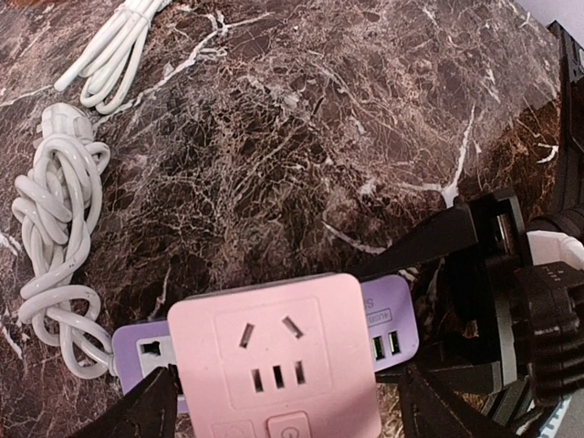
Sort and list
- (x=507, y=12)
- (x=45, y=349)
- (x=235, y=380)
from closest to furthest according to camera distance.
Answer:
(x=235, y=380) < (x=45, y=349) < (x=507, y=12)

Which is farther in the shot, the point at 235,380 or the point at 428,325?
the point at 428,325

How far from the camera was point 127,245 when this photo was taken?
17.3cm

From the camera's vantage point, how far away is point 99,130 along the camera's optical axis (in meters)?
0.19

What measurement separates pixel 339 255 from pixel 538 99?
1.004 ft

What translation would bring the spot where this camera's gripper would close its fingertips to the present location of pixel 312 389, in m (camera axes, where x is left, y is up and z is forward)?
(-0.006, 0.004, -0.009)

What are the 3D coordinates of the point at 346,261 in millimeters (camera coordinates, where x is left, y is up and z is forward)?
(-38, -25, 187)

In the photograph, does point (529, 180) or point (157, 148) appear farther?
point (529, 180)

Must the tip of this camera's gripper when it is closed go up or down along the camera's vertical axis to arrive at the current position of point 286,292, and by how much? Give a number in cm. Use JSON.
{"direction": "up", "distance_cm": 3.3}

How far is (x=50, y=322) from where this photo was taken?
0.16m

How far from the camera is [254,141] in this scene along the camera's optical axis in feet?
0.65

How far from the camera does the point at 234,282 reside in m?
0.18

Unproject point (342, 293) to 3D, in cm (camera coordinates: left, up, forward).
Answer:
(-1.7, -2.2, 9.1)

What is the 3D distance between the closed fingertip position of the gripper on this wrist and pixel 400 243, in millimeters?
85

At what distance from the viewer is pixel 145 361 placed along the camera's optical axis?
0.434 feet

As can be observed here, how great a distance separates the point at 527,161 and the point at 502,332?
0.20m

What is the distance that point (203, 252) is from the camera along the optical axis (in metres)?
0.18

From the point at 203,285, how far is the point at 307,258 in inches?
2.48

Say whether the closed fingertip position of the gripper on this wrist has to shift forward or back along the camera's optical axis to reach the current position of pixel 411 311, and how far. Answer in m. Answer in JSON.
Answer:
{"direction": "forward", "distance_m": 0.061}

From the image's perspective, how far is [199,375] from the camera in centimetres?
8.2

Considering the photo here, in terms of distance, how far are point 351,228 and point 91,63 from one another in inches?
8.31

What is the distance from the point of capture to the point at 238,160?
193mm

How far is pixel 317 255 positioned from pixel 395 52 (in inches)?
7.44

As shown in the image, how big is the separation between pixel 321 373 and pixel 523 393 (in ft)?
0.75

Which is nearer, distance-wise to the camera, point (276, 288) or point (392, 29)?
point (276, 288)

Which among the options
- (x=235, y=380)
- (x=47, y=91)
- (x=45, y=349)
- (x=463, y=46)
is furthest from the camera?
(x=463, y=46)

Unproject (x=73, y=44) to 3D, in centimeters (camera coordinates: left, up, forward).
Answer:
(18.5, 15.5, 20.1)
